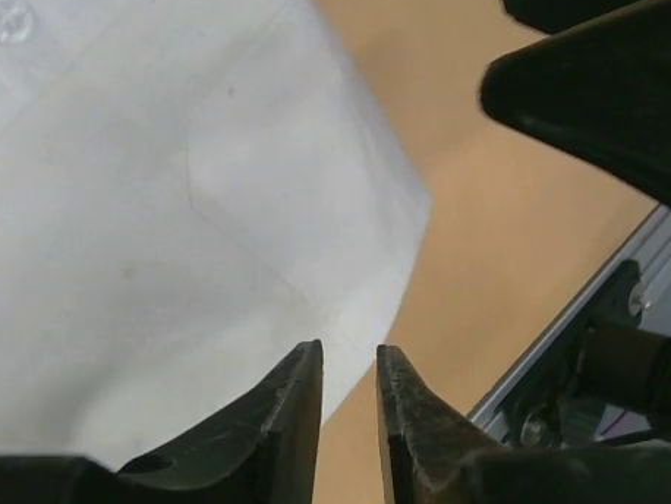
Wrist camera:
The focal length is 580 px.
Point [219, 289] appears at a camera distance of 0.196 m.
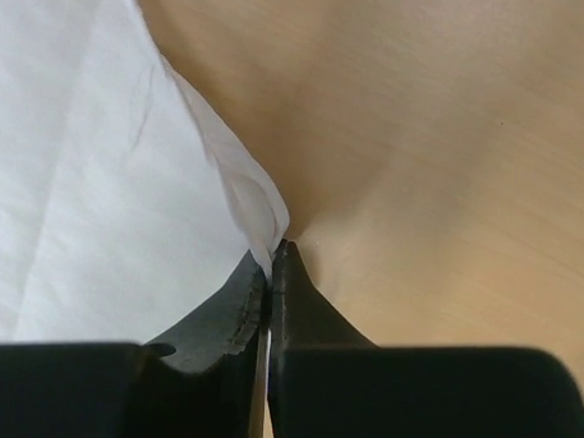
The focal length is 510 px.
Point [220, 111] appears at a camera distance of 0.140 m.
